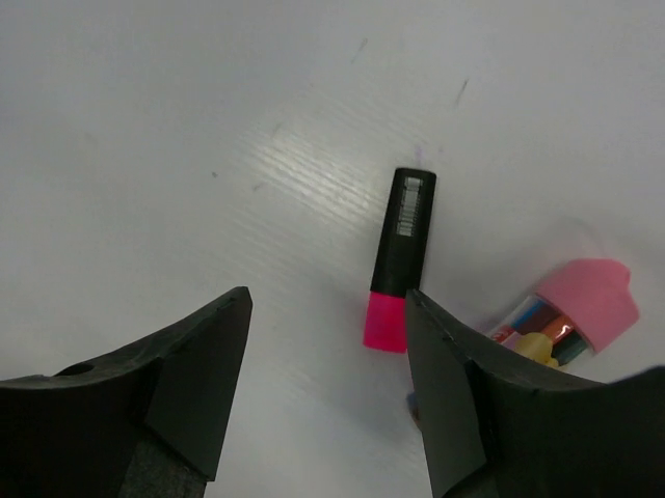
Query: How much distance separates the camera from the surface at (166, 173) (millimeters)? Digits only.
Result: 257
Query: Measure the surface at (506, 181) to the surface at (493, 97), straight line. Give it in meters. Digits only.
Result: 0.049
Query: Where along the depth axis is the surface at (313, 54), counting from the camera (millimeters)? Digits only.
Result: 243
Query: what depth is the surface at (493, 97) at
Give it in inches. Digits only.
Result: 9.2
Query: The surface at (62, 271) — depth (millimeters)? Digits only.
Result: 268
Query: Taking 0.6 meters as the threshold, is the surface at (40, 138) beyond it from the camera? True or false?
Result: False
